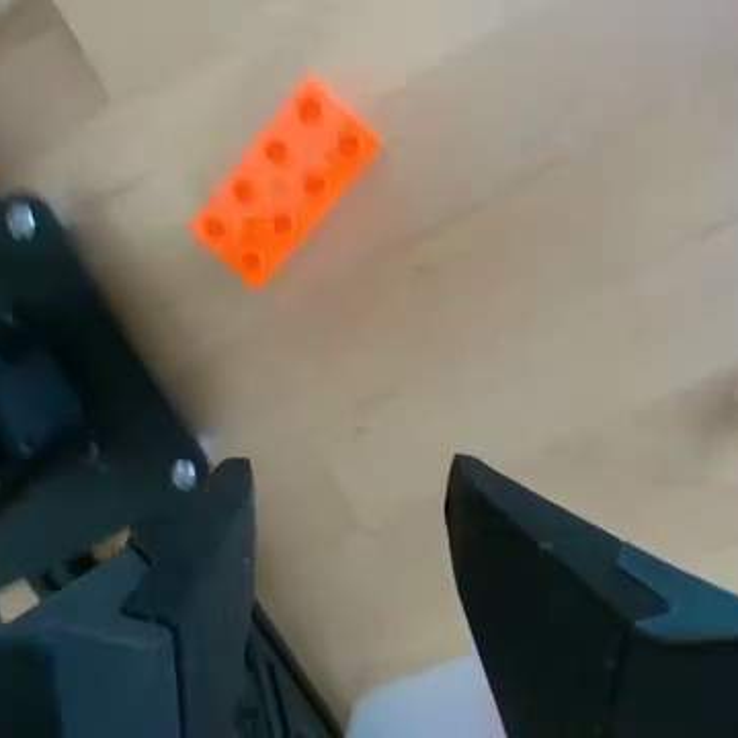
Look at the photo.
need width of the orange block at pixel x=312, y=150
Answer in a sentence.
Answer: The physical width of the orange block at pixel x=312, y=150 comes out to 3.3 centimetres.
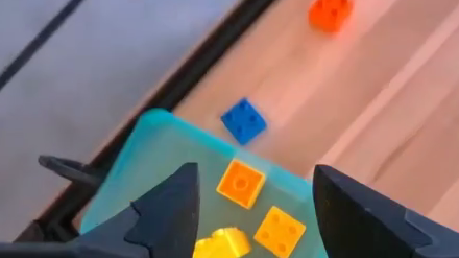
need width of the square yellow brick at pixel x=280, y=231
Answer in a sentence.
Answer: The physical width of the square yellow brick at pixel x=280, y=231 comes out to 3.2 centimetres.
